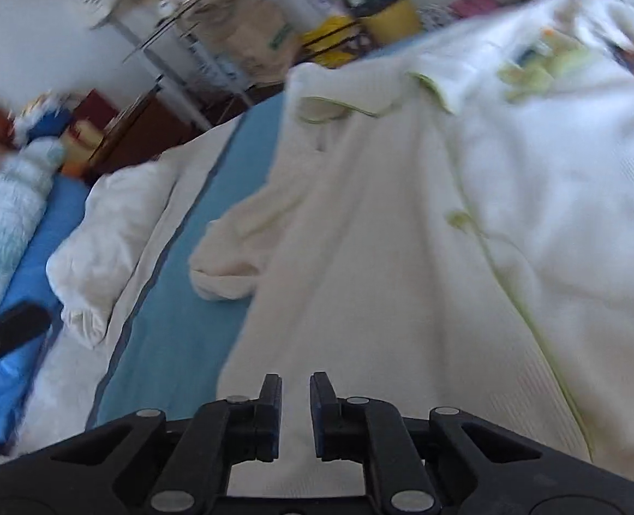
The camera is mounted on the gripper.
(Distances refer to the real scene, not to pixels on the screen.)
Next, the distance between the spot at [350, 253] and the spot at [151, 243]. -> about 433 mm
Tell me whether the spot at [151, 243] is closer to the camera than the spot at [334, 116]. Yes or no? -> no
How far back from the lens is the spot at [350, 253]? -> about 345 mm
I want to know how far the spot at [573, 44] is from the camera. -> about 354 mm
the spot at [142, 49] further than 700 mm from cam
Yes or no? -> yes
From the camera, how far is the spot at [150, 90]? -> about 1435 mm
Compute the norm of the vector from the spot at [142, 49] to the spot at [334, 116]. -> about 1233 mm
